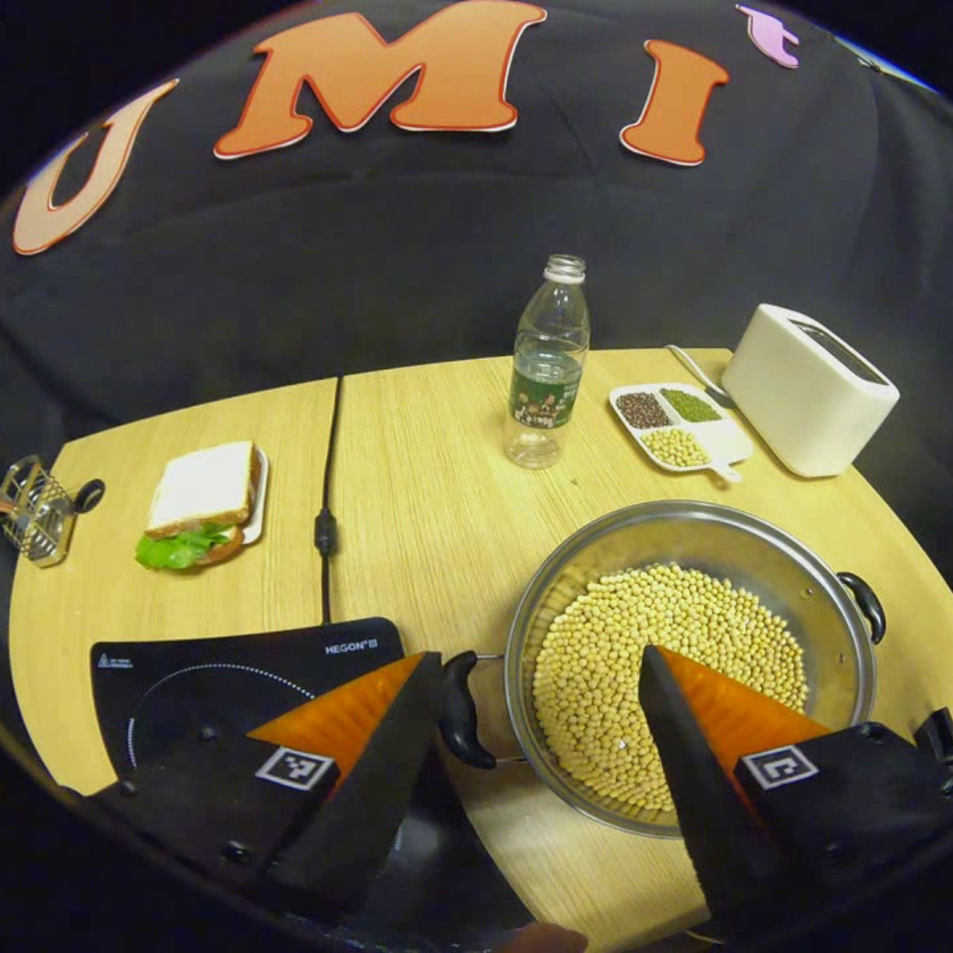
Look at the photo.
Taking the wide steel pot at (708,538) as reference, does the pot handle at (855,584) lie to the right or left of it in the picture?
Right.
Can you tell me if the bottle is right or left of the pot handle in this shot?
Left.
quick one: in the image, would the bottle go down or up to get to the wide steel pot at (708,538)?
Down.
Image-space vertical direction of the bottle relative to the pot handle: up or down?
Up.
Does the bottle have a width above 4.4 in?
No.
